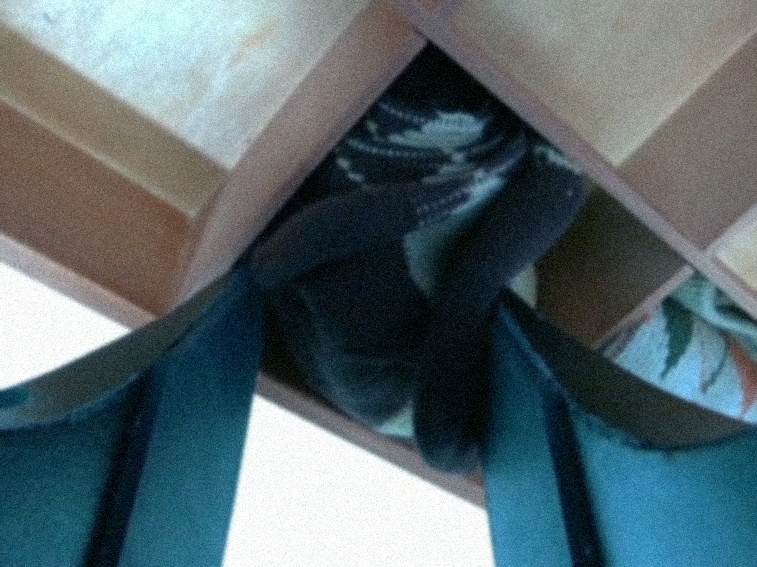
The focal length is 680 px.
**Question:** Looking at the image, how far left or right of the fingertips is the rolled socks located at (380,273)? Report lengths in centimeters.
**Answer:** right 0.4 centimetres

